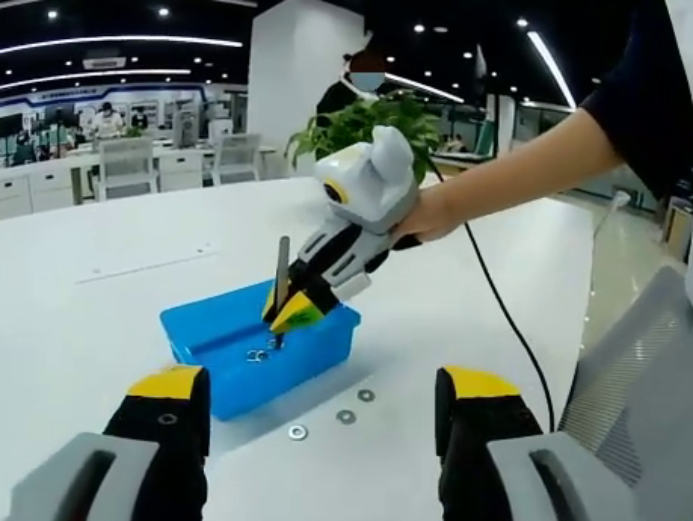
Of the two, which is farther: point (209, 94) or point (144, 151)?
point (209, 94)

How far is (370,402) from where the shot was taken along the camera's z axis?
0.273 meters

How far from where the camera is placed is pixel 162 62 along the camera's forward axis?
410.2cm

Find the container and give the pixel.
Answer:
[227,369]

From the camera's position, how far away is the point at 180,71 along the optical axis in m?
4.459

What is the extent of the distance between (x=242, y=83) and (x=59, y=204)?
460.9 centimetres

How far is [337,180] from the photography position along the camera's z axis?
253 millimetres

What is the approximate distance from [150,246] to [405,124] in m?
0.642

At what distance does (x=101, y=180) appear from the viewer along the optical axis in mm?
1822

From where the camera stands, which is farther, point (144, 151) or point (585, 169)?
point (144, 151)

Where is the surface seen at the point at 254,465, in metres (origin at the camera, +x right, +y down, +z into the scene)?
(-0.064, 0.156, 0.195)

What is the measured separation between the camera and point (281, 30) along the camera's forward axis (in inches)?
112.37

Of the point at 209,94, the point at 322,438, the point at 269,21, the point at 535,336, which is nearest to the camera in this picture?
the point at 322,438

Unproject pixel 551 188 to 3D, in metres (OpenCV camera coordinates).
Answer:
(0.200, -0.064, 0.256)

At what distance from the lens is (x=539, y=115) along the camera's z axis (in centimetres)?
462.5

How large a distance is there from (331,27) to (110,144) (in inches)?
106.65

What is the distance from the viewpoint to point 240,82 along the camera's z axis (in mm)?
5129

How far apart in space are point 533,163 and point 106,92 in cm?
628.7
